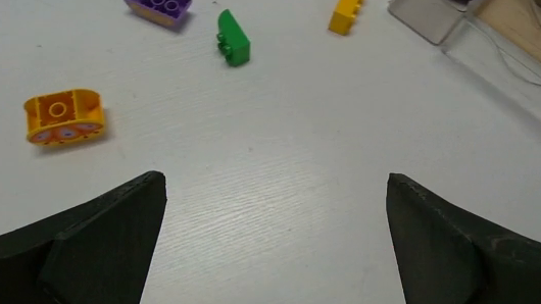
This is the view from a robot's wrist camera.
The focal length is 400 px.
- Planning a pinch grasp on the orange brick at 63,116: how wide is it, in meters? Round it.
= 0.06
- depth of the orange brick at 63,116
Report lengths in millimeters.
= 339
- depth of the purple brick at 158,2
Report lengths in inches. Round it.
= 17
